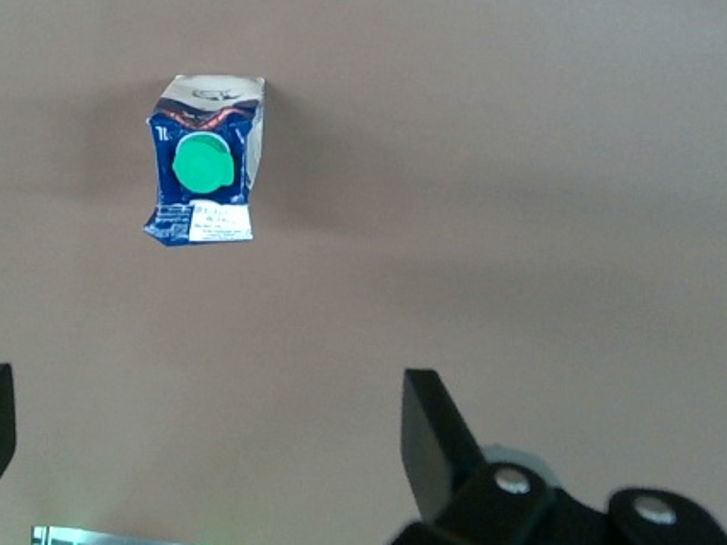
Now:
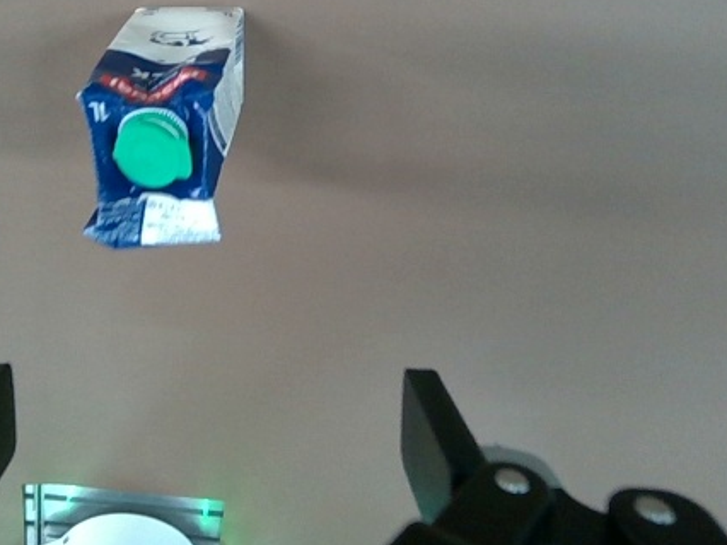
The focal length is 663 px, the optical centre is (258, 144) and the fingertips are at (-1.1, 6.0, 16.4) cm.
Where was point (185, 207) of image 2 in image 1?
[225, 211]
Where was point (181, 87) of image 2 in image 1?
[225, 119]
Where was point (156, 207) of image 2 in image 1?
[202, 212]
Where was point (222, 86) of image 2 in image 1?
[254, 124]
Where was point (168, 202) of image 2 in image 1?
[212, 207]
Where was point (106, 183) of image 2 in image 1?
[165, 189]
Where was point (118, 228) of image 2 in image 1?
[171, 227]
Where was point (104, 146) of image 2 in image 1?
[165, 160]
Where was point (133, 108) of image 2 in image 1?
[189, 132]
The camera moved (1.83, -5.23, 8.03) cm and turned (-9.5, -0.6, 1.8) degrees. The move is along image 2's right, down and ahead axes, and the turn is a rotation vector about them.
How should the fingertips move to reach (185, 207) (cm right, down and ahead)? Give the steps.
In image 1: (225, 211)
Lens distortion: small
With the camera's turn undone = (225, 211) rotated by (9.5, 0.6, -1.8) degrees = (232, 102)
Shift in y = 102 − 207 = -105 px
Pixels from centre = 102 − 144 = -42 px
Depth = (focal length × move down − pixels from centre × move ahead) ÷ shift = (663 × (-5.23) − (-42) × 8.03) ÷ (-105) = (-3467.49 − (-337.26)) ÷ (-105) = -3130.23 ÷ (-105) = 29.8 cm
Right of the camera = (x − centre x) × depth ÷ focal length = (185 − 258) × 29.8 ÷ 663 = -3.3 cm
Down from the camera = (y − centre y) × depth ÷ focal length = (207 − 144) × 29.8 ÷ 663 = 2.8 cm
Offset = (right, down, depth) − fingertips = (-3.3, 2.8, 29.8) − (-1.1, 6.0, 16.4) = (-2.2, -3.2, 13.4) cm
Between the fingers? no
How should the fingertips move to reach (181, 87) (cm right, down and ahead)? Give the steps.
In image 1: (225, 119)
Lens distortion: small
With the camera's turn undone = (225, 119) rotated by (9.5, 0.6, -1.8) degrees = (229, 8)
Shift in y = 8 − 87 = -79 px
Pixels from centre = 8 − 144 = -136 px
Depth = (focal length × move down − pixels from centre × move ahead) ÷ shift = (663 × (-5.23) − (-136) × 8.03) ÷ (-79) = (-3467.49 − (-1092.08)) ÷ (-79) = -2375.41 ÷ (-79) = 30.1 cm
Right of the camera = (x − centre x) × depth ÷ focal length = (181 − 258) × 30.1 ÷ 663 = -3.5 cm
Down from the camera = (y − centre y) × depth ÷ focal length = (87 − 144) × 30.1 ÷ 663 = -2.6 cm
Offset = (right, down, depth) − fingertips = (-3.5, -2.6, 30.1) − (-1.1, 6.0, 16.4) = (-2.4, -8.6, 13.7) cm
Between the fingers? no
